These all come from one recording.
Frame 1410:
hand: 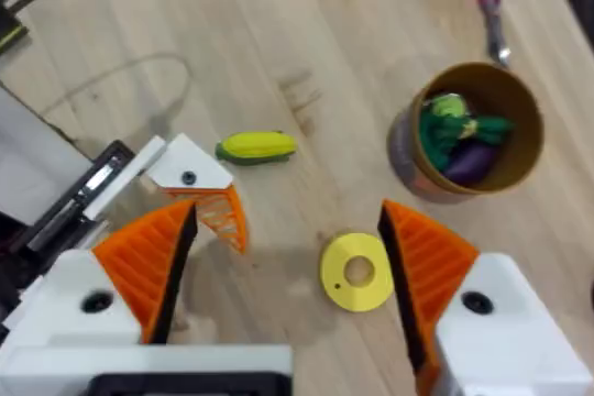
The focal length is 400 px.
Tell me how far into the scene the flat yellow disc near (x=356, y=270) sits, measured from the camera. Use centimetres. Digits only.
47.1
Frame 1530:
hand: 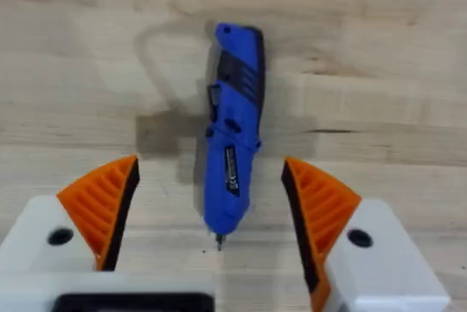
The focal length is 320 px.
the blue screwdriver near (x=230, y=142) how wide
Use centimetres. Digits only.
5.0
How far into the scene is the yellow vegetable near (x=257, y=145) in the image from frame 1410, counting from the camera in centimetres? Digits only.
44.6
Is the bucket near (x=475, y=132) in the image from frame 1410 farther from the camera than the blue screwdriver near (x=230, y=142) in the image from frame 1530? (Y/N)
Y
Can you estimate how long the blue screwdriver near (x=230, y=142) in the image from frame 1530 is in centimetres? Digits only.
19.6
